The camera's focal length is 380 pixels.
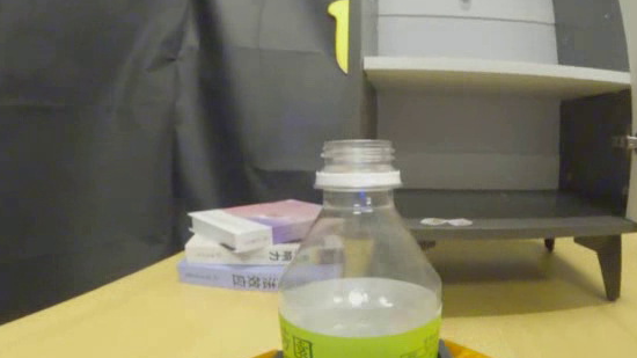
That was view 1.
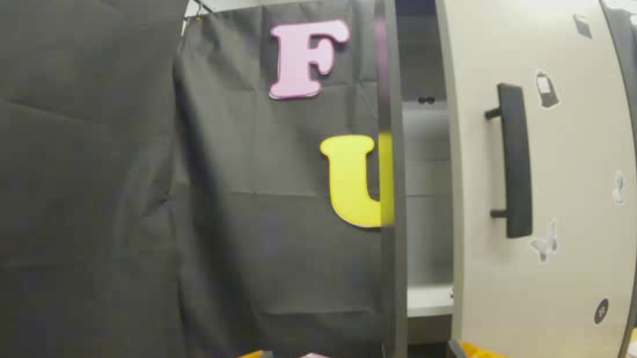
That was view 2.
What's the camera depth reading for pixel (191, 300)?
Approx. 1.133 m.
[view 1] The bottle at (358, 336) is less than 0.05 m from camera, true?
No.
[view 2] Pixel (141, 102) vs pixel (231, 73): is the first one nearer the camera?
Yes.
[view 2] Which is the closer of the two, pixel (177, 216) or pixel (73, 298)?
Pixel (73, 298).
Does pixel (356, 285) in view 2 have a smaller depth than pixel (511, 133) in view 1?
No.
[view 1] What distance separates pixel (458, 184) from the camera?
Approx. 0.674 m.
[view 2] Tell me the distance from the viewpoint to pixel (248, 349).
Approx. 1.081 m.
